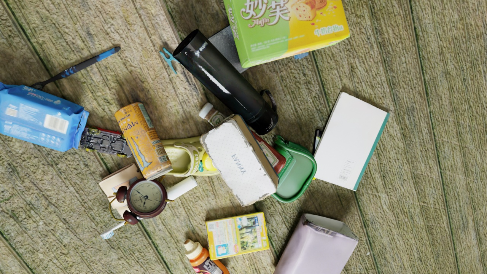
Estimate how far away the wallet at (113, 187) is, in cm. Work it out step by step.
Edge pixels: (103, 178), (122, 216)
True span parallel to the image plane ≈ 9.2 cm
Apparent span = √((122 − 103)² + (216 − 178)²) = 42 px
Focal length ≈ 350 px
Distance = focal length × true span ÷ apparent span = 350 × 9.2 ÷ 42 = 76.7 cm
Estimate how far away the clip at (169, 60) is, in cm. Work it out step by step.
Edge pixels: (160, 50), (176, 73)
True span parallel to the image plane ≈ 5.5 cm
Apparent span = √((176 − 160)² + (73 − 50)²) = 28 px
Distance = focal length × true span ÷ apparent span = 350 × 5.5 ÷ 28 = 68.8 cm
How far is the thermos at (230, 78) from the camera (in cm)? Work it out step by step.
Edge pixels: (181, 42), (276, 123)
True span parallel to the image plane ≈ 24.9 cm
Apparent span = √((276 − 181)² + (123 − 42)²) = 125 px
Distance = focal length × true span ÷ apparent span = 350 × 24.9 ÷ 125 = 69.7 cm
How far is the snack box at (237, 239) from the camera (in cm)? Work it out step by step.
Edge pixels: (207, 241), (267, 230)
True span parallel to the image plane ≈ 14.1 cm
Apparent span = √((267 − 207)² + (241 − 230)²) = 61 px
Distance = focal length × true span ÷ apparent span = 350 × 14.1 ÷ 61 = 80.9 cm
